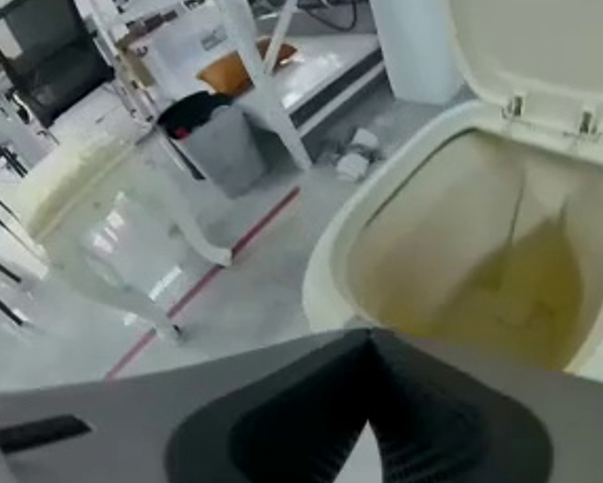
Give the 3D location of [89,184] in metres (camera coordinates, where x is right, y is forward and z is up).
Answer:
(-0.371, 0.523, 0.082)

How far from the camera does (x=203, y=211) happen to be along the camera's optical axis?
99.7 cm

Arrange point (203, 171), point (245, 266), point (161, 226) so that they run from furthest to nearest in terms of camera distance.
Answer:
1. point (161, 226)
2. point (203, 171)
3. point (245, 266)

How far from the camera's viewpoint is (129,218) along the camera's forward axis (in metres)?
1.163

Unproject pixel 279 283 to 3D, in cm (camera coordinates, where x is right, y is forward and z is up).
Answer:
(-4.9, 72.3, -9.3)

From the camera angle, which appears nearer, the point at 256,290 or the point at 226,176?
the point at 256,290

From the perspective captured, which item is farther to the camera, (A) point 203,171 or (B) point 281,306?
(A) point 203,171

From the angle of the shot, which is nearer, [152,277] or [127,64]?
[152,277]

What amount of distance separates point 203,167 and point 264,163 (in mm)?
193

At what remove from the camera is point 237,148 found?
874mm

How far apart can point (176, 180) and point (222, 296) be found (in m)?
0.625

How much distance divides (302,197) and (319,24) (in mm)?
822

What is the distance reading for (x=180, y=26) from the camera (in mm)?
1205

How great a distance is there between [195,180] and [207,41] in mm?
715

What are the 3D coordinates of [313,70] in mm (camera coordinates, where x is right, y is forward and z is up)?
(20, 927, 543)

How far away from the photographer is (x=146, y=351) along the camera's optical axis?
75.7 cm

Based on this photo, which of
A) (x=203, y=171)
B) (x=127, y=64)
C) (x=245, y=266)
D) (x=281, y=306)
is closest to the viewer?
(x=281, y=306)

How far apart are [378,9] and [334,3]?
38.9 centimetres

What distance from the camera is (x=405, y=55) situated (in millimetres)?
800

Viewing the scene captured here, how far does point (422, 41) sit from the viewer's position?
0.729 meters

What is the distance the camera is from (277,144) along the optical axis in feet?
3.437

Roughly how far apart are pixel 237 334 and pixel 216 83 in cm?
77.6

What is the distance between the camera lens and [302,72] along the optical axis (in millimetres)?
948
